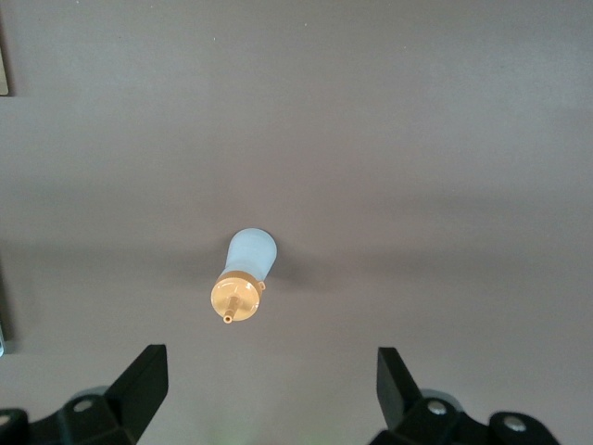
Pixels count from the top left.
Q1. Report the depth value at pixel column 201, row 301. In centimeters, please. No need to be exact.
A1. About 56 cm from the camera.

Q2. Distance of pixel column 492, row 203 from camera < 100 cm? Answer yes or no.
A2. Yes.

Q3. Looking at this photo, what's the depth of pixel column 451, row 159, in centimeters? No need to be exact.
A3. It's about 50 cm away.

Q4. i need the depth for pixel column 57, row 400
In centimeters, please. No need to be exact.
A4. Looks like 62 cm.

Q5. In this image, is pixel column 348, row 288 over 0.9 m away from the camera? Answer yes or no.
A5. No.

